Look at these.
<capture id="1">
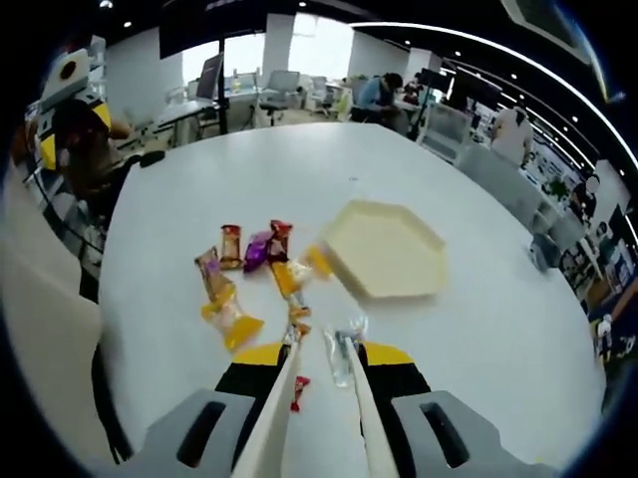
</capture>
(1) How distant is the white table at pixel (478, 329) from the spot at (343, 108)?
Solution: 418.9 centimeters
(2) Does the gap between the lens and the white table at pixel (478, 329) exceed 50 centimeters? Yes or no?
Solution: No
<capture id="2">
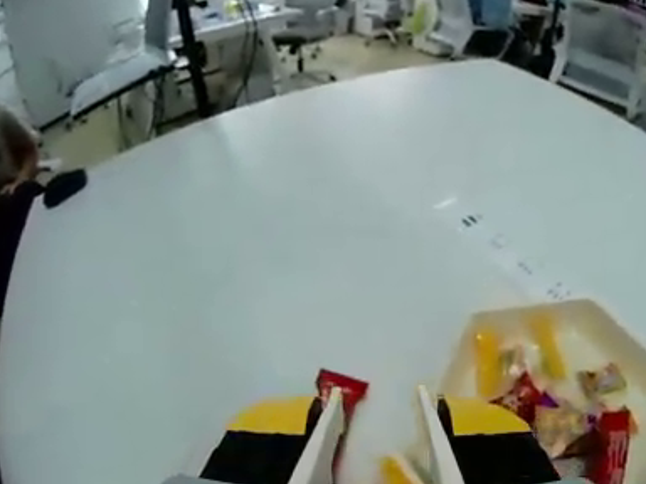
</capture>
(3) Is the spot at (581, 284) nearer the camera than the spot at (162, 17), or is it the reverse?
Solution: The spot at (581, 284)
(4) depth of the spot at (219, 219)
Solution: 41.4 centimeters
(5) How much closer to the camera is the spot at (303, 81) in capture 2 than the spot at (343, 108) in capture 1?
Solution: 78.1 centimeters
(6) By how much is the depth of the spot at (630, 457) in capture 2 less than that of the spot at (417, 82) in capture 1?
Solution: 260.5 centimeters
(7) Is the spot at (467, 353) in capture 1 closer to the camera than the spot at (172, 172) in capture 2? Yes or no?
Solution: Yes
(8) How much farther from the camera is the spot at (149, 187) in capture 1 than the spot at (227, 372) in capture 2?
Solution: 12.0 centimeters
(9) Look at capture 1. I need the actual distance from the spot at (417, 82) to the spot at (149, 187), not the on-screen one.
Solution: 436.7 centimeters
